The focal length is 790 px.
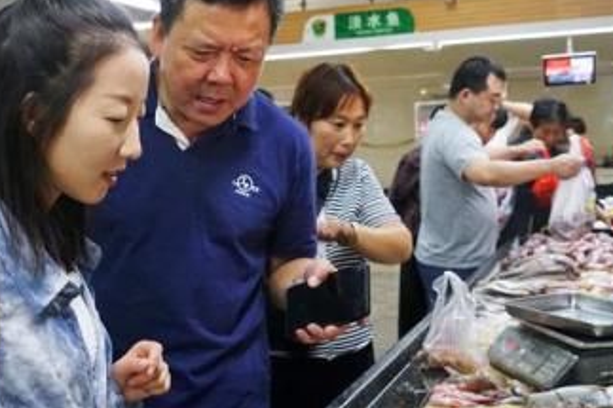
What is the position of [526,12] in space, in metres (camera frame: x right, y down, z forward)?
(2.72, -2.36, 9.86)

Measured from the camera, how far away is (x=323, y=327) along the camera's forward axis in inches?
74.0

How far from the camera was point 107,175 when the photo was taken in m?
1.23

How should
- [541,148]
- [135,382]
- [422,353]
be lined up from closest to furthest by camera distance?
1. [135,382]
2. [422,353]
3. [541,148]

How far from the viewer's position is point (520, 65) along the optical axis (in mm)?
12623

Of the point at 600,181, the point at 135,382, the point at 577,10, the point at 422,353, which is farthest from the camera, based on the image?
the point at 600,181

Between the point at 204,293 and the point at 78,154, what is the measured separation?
2.16 ft

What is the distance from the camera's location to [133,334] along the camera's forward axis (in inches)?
69.6

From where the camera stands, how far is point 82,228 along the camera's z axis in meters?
1.33

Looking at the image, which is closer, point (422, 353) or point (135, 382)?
point (135, 382)

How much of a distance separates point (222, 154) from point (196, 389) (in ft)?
1.76

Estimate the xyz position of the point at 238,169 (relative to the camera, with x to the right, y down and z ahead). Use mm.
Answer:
(-158, -78, 1833)

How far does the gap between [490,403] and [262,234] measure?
738 mm

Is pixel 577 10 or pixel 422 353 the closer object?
pixel 422 353

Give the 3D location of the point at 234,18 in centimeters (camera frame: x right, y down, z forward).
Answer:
(-15, -39, 168)

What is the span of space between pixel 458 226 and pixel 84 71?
11.1 ft

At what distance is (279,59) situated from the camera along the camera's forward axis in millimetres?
13661

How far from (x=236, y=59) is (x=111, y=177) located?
0.57 metres

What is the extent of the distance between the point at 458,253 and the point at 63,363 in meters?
3.41

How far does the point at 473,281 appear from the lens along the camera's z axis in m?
3.65

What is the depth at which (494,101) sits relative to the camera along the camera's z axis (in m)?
4.38

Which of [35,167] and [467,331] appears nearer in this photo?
[35,167]

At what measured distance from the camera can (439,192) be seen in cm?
434
